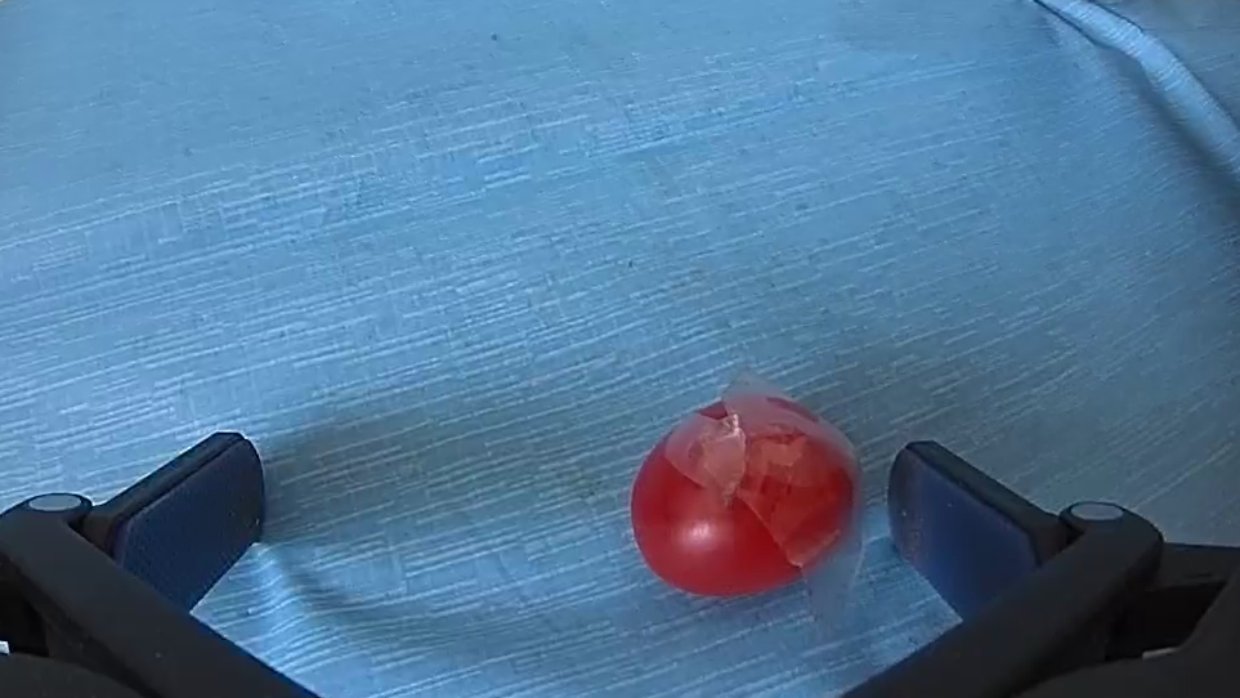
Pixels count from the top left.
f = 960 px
will need to grip the tomato at (742, 493), how wide is it
(in mm) Just the number.
32

distance camera the blue cloth
(in mm) Just the number.
195

camera to the tomato at (742, 493) distance pls
(in mm) Just the number.
125

